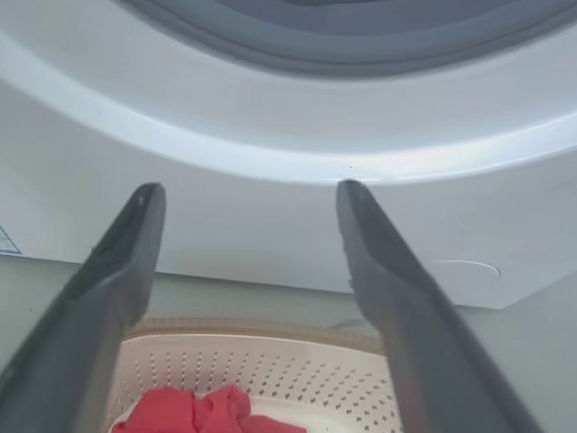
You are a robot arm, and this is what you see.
The surface at (8, 321) — depth (cm)? A rough figure will do. Number only.

44

I need to know which is nearer the camera, the surface at (188, 257) or the surface at (168, 158).

surface at (168, 158)

Tell me how far into the scene the surface at (72, 130) sits, measured from the camera. Measure in cm. A rough figure will do. Number only.

27

Could you check if the surface at (305, 404) is closer to the camera than 19 cm?

no

